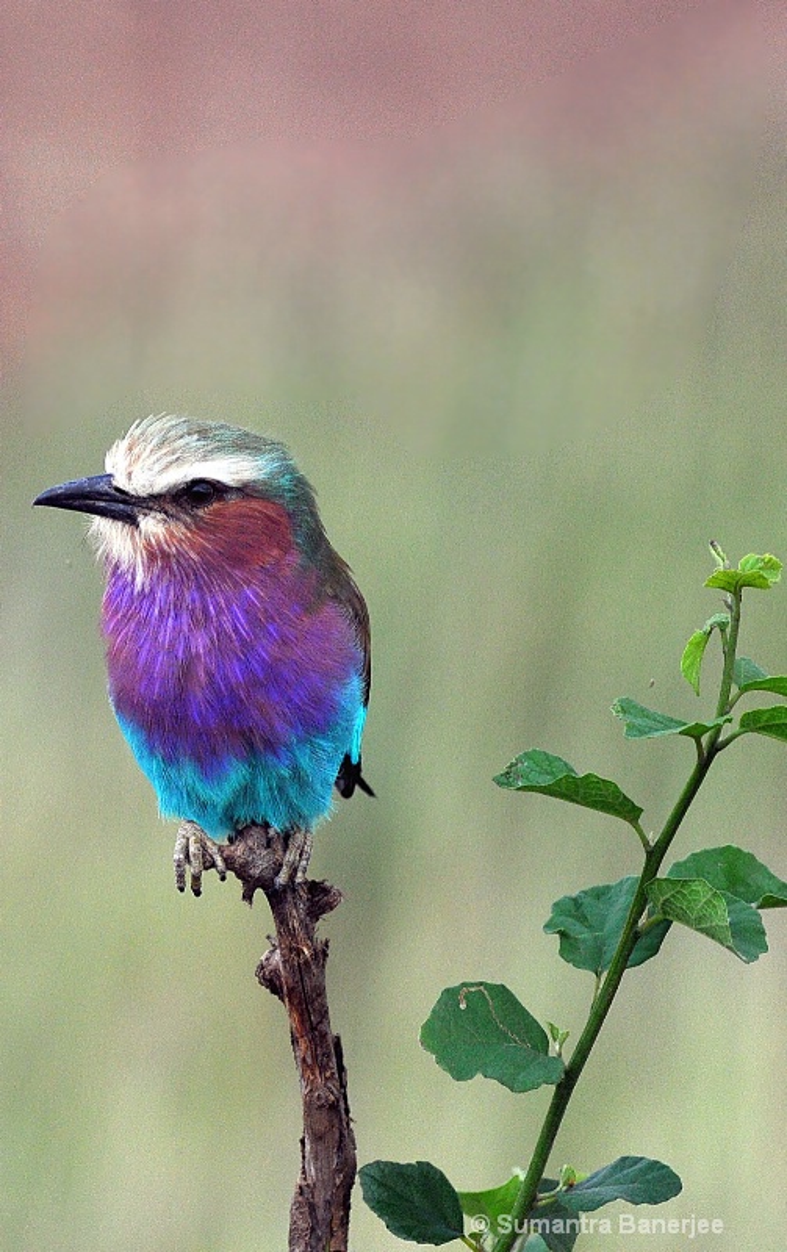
> In the real world, how wide is the lilac-breasted roller @ (x=227, y=631) in mm? Answer in JSON.
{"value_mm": 95}
> Compute the depth of the lilac-breasted roller @ (x=227, y=631) in camera coordinates. In mm, please. Answer in JSON.
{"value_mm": 855}
> What's the biggest dimension of the green leaf @ (x=567, y=784) in mm? Answer in JSON.
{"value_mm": 38}
